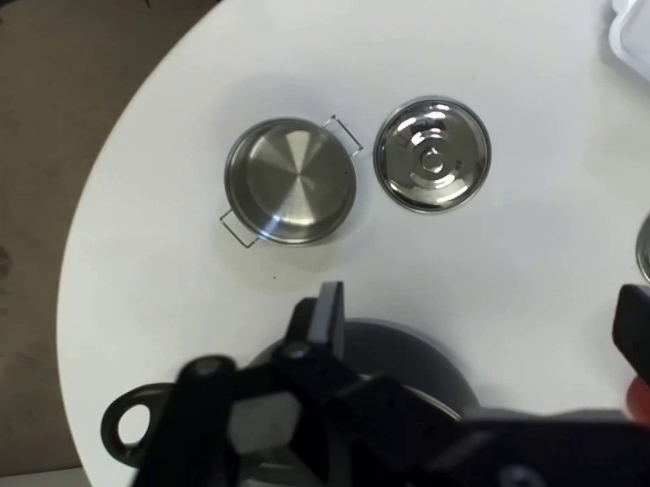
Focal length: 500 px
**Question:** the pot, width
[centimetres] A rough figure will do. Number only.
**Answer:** 11

